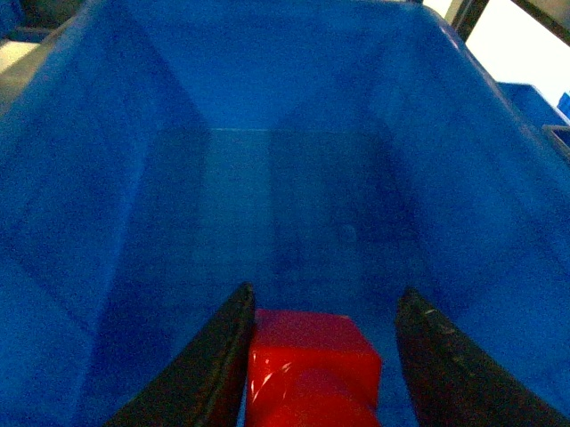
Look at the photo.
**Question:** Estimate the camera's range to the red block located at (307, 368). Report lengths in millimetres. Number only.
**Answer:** 77

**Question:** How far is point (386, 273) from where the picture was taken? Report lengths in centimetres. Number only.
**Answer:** 35.1

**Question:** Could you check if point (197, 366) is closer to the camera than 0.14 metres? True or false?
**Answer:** True

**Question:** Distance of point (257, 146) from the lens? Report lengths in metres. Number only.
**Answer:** 0.444

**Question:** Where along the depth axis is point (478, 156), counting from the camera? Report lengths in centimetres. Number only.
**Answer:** 27.6

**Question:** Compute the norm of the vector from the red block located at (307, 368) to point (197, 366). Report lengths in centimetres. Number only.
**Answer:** 2.3

